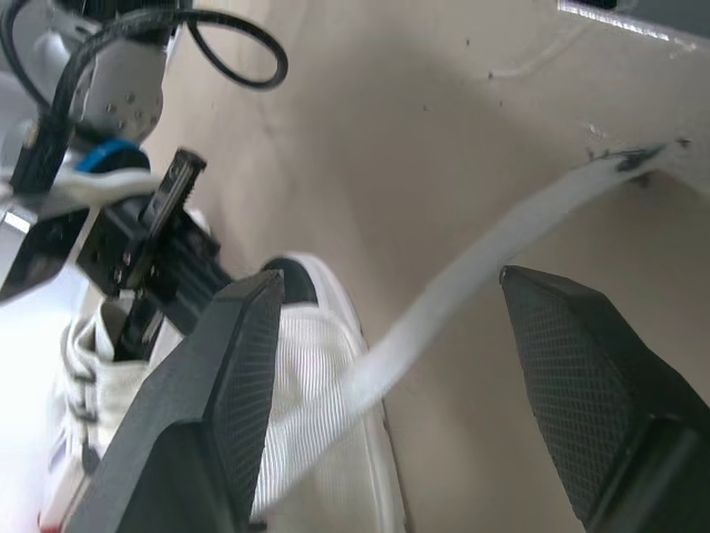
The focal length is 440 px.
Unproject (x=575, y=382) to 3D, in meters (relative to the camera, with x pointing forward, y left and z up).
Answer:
(0.071, -0.036, -0.019)

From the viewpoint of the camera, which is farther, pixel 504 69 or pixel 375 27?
pixel 375 27

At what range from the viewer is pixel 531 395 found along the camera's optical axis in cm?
8.9

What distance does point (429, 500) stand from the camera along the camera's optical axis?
0.16m

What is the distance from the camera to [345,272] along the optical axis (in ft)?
0.71

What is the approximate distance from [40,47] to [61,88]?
0.294 ft

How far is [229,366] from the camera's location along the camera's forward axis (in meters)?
0.07

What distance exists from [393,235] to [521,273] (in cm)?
10.2

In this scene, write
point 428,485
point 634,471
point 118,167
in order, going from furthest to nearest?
point 118,167
point 428,485
point 634,471

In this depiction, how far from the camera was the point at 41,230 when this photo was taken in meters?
0.16

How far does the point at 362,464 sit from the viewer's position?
0.16 meters

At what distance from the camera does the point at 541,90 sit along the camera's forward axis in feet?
0.48

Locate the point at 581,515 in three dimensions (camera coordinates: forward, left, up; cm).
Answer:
(6.8, -3.5, -4.0)

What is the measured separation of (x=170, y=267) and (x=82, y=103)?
95mm

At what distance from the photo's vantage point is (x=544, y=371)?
8.2 centimetres

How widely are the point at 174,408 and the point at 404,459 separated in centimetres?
12.5

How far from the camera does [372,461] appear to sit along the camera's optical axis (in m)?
0.16

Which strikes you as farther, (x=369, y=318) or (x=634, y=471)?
(x=369, y=318)

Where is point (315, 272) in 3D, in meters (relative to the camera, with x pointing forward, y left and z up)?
(0.224, 0.021, -0.004)

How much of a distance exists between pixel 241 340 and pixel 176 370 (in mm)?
10

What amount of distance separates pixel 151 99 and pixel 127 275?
111mm

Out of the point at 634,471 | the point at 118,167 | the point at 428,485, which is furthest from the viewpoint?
the point at 118,167

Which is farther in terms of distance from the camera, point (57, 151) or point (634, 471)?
point (57, 151)
